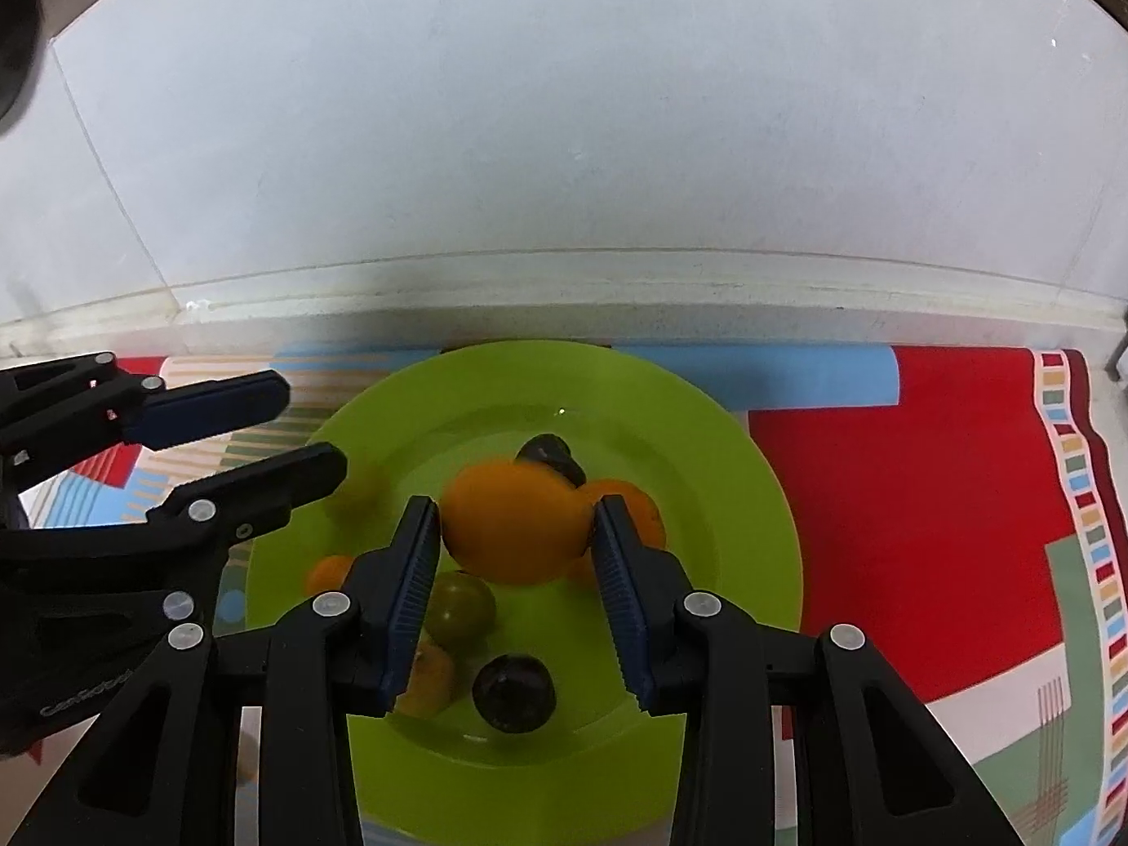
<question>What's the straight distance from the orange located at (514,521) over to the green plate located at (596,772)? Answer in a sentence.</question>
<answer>Between the orange located at (514,521) and the green plate located at (596,772), the distance is 104 mm.</answer>
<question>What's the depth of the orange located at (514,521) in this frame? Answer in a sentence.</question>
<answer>Seen from the camera, the orange located at (514,521) lies at a depth of 103 mm.</answer>
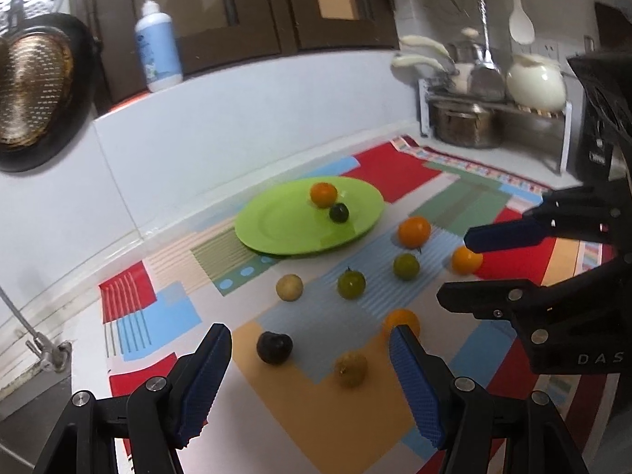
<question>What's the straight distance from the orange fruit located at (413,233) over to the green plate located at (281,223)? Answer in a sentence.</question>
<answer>Between the orange fruit located at (413,233) and the green plate located at (281,223), the distance is 197 mm.</answer>
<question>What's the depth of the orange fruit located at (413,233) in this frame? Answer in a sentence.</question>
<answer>Seen from the camera, the orange fruit located at (413,233) lies at a depth of 304 mm.</answer>
